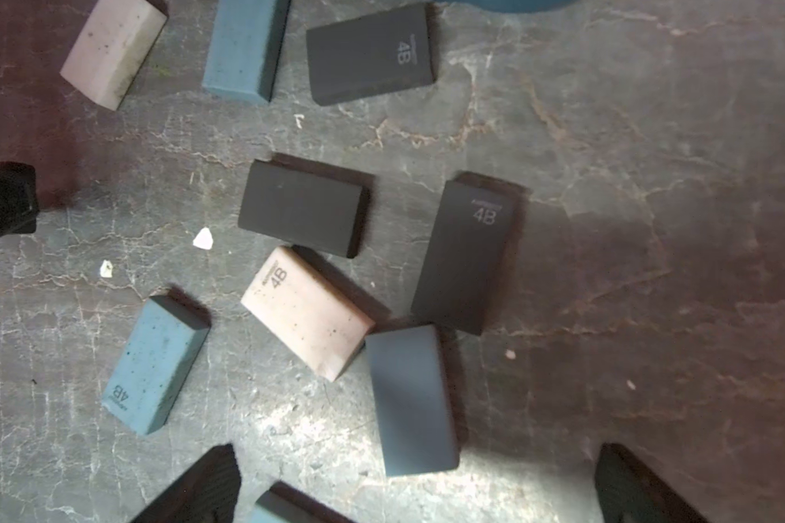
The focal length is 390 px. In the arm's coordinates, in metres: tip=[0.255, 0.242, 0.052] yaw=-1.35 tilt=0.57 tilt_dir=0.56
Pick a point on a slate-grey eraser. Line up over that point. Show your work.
Slate-grey eraser: at (412, 400)
Where the gripper would land: (439, 423)
Offset right in the image ≈ -0.010 m
Offset up in the image ≈ 0.006 m
Image right, in the arm's axes = (cos(yaw), sin(yaw)) = (cos(-1.35), sin(-1.35)) = (0.219, -0.976)
Image up, in the arm's axes = (-sin(yaw), cos(yaw)) = (0.976, 0.219)
Move = offset right * image right + offset up * image up = -0.010 * (0.219, -0.976) + 0.006 * (0.976, 0.219) = (0.004, 0.011) m
New position = tip + move = (0.255, 0.242) + (0.004, 0.011) = (0.259, 0.253) m
Length of the move = sqrt(0.004^2 + 0.011^2) = 0.012 m
Lined up already (within 0.02 m)? 0.012 < 0.02, so yes
